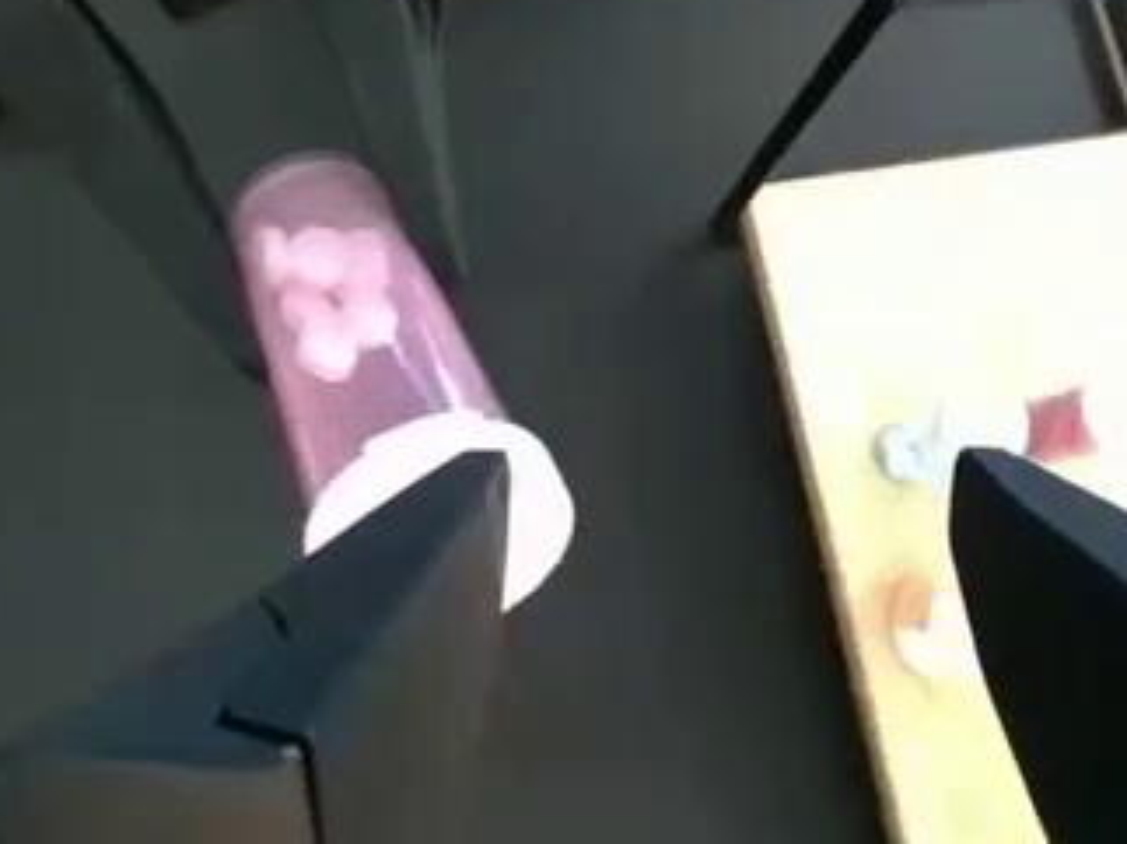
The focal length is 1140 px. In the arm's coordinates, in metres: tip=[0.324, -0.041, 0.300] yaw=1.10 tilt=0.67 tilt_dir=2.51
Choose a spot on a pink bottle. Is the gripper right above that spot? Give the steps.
Pink bottle: at (390, 379)
Spot straight below the gripper: (570, 628)
Offset right in the image: about -0.036 m
Offset up in the image: about 0.014 m
Image right, in the arm's axes = (cos(yaw), sin(yaw)) = (cos(1.10), sin(1.10)) = (0.454, 0.891)
Image up, in the arm's axes = (-sin(yaw), cos(yaw)) = (-0.891, 0.454)
Move = offset right * image right + offset up * image up = -0.036 * (0.454, 0.891) + 0.014 * (-0.891, 0.454) = (-0.029, -0.026) m
New position = tip + move = (0.324, -0.041) + (-0.029, -0.026) = (0.295, -0.067) m
Distance to move = sqrt((-0.029)^2 + (-0.026)^2) = 0.039 m
Lined up (within 0.02 m)? 0.039 >= 0.02, so no
